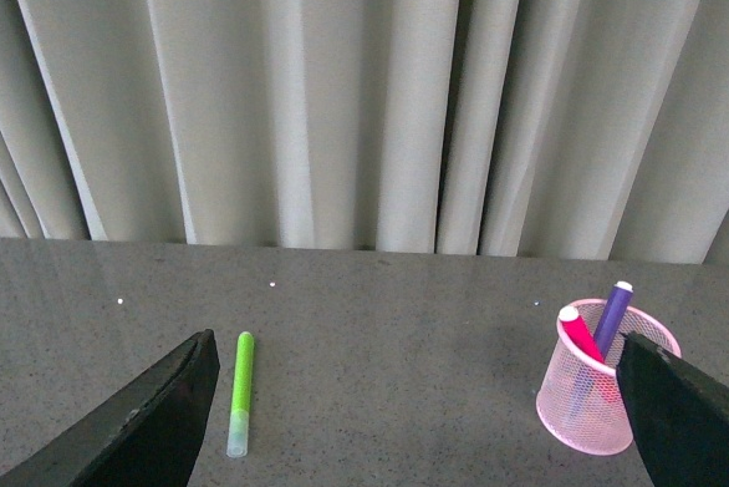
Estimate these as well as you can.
right of the claw: the cup at pixel (586,396)? (Y/N)
Answer:
Y
image from the wrist: is it up or down to get on the cup at pixel (586,396)
Answer:
Down
